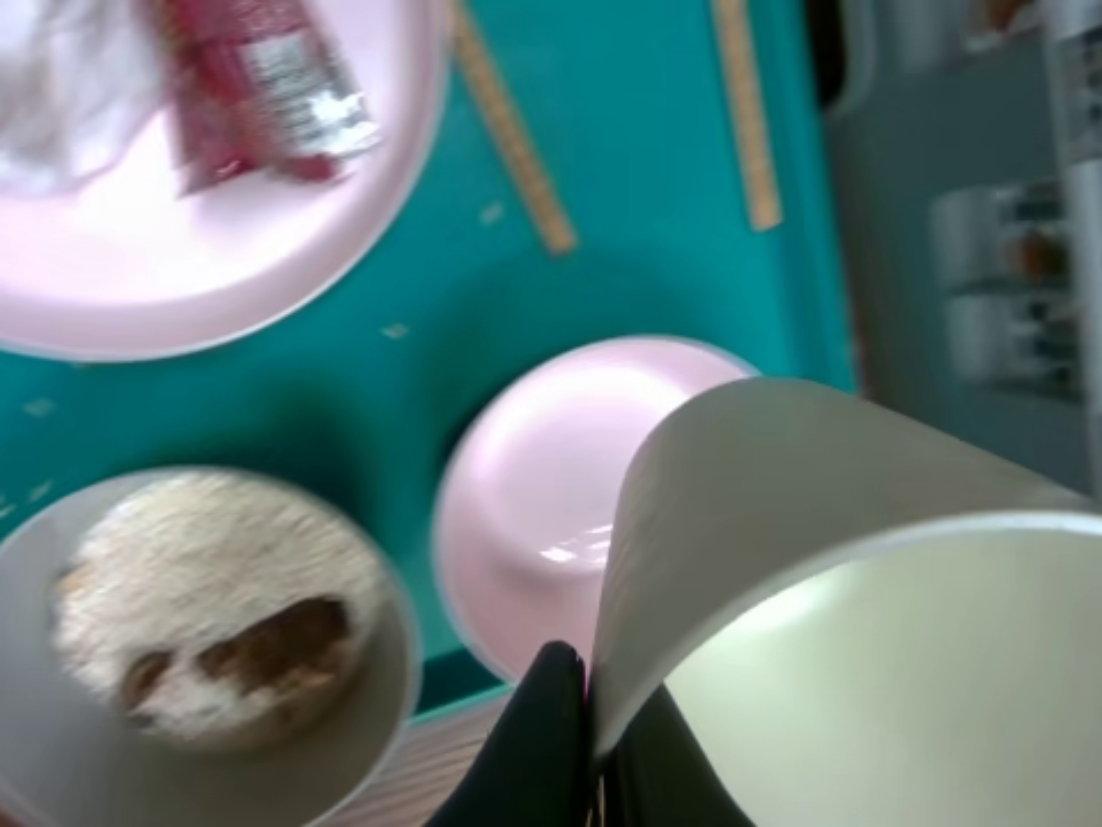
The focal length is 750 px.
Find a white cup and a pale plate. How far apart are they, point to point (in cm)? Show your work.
White cup: at (951, 653), depth ≈ 12.2 cm
Pale plate: at (120, 272), depth ≈ 21.9 cm
Gap in the image plane ≈ 21.5 cm
Depth gap = 21.9 - 12.2 = 9.7 cm
Distance = √(gap in the image plane² + depth gap²) = √(21.5² + 9.7²) = 23.6 cm
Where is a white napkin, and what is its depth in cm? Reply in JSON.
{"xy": [8, 83], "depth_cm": 19.7}
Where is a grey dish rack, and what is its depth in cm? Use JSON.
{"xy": [1080, 138], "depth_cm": 17.7}
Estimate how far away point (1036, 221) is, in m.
0.196
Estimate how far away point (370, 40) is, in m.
0.218
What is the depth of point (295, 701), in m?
0.238
